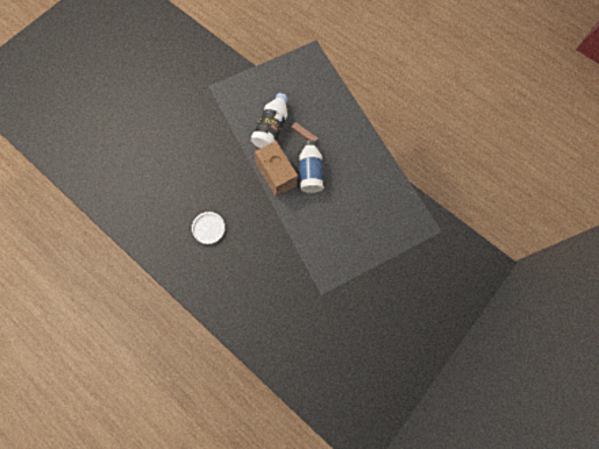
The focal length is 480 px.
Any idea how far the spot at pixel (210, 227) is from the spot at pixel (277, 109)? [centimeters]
33.4
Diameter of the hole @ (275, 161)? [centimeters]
2.8
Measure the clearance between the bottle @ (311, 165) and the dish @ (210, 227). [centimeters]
20.1
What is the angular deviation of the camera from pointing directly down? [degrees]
17
